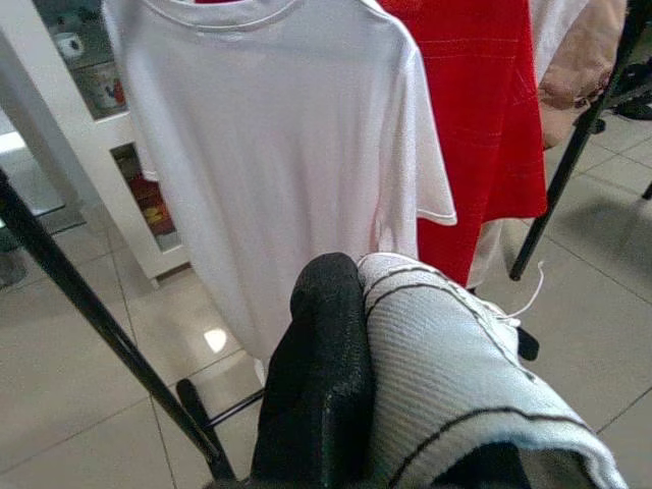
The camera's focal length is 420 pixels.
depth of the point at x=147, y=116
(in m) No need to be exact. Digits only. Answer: 0.48
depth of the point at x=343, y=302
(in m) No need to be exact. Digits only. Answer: 0.07
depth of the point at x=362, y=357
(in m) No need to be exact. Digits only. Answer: 0.06
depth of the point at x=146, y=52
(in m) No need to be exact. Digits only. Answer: 0.43
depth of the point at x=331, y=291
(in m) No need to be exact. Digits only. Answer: 0.08
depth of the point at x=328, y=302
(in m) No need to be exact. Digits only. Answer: 0.07
